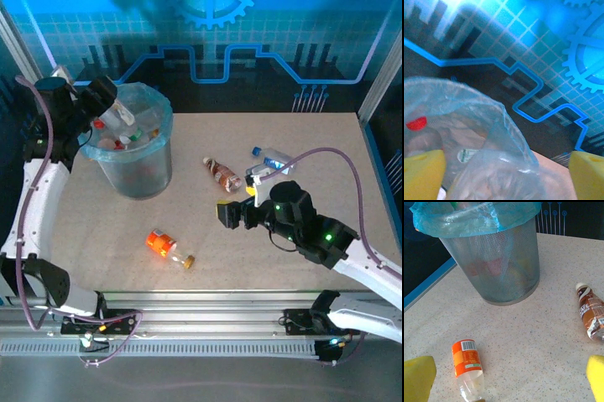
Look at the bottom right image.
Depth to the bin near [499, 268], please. 375 millimetres
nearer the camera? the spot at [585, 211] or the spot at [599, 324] the spot at [599, 324]
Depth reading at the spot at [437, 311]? 561 millimetres
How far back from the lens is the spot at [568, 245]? 587 millimetres
